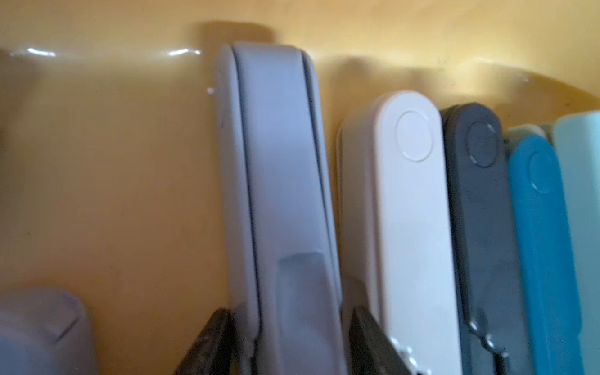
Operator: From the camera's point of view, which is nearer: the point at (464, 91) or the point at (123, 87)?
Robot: point at (123, 87)
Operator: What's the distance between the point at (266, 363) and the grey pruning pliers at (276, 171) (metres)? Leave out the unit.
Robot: 0.041
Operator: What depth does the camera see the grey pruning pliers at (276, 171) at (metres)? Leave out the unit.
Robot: 0.075
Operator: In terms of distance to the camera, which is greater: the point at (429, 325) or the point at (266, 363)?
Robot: point at (429, 325)
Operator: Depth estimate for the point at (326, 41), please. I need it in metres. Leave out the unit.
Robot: 0.113
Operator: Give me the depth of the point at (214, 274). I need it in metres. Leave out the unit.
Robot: 0.103
